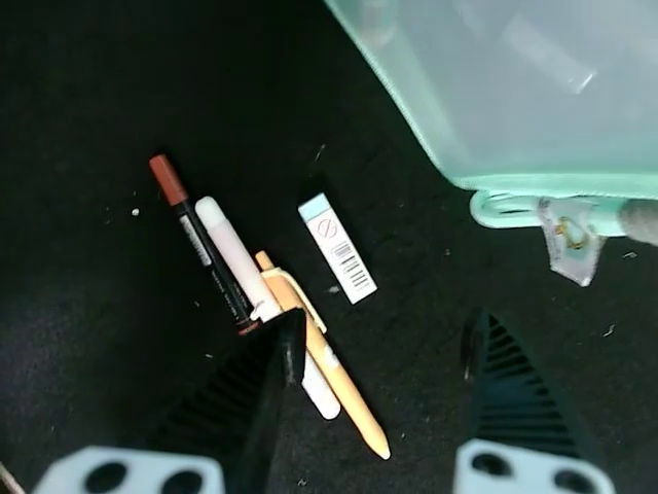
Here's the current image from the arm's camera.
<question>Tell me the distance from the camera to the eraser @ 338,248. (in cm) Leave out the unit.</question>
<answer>26.2</answer>
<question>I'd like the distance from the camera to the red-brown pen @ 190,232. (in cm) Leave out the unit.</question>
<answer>25.0</answer>
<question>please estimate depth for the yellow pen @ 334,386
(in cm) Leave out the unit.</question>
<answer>27.0</answer>
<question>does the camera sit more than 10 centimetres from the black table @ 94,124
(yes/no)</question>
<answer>Yes</answer>
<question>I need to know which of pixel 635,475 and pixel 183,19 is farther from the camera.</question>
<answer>pixel 635,475</answer>
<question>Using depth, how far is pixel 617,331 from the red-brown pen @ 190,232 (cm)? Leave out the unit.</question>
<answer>27.2</answer>
